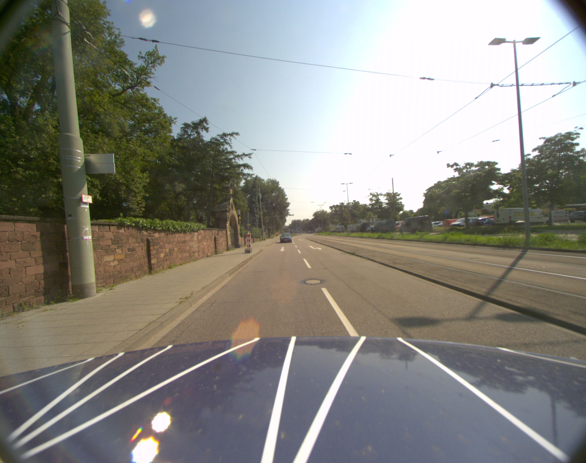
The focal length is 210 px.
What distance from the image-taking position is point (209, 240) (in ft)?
46.5

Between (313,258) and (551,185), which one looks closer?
(313,258)

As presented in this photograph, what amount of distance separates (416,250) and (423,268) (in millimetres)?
5268

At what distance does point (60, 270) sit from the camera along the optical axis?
16.2 ft

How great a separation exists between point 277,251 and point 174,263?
8901 millimetres

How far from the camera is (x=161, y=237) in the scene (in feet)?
29.5

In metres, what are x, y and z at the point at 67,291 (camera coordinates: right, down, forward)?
(-5.55, 1.42, 5.05)

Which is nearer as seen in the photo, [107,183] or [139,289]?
[139,289]

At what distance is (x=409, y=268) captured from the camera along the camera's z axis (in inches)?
299

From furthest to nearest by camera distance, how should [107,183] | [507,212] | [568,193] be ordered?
[507,212]
[568,193]
[107,183]

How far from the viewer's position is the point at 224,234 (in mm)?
17666

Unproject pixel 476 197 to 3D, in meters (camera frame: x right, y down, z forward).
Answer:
(22.00, -4.41, 24.83)

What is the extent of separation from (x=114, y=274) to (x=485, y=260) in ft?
43.4

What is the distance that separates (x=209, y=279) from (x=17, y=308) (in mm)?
4005

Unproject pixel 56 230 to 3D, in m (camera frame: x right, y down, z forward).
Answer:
(-5.66, -0.07, 4.90)

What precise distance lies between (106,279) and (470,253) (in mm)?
14752

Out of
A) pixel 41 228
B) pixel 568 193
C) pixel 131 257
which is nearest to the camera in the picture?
pixel 41 228

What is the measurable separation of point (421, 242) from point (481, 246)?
4997mm

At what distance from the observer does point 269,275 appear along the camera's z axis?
8.06 m

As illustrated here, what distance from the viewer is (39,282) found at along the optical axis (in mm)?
4525

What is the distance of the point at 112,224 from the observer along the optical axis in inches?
283

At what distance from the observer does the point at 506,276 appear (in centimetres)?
588
